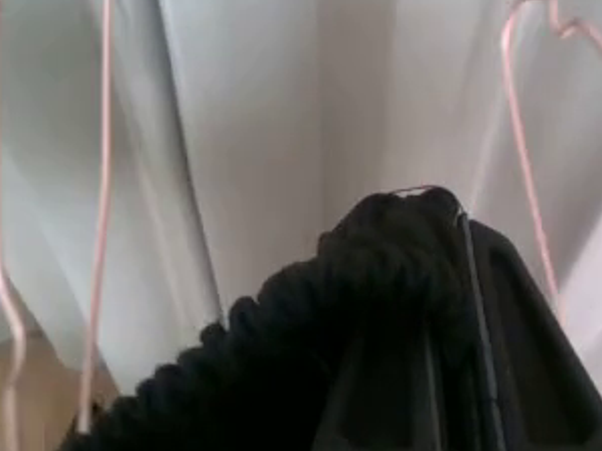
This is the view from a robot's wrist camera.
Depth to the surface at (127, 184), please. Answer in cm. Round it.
Around 81 cm.
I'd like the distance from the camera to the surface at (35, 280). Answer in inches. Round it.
It's roughly 43 in from the lens.
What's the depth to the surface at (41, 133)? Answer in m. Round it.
That's 0.75 m.
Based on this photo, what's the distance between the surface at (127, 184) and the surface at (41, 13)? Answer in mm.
They're about 235 mm apart.
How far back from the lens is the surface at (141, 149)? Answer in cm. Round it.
That's 69 cm.
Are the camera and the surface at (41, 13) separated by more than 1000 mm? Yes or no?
No.
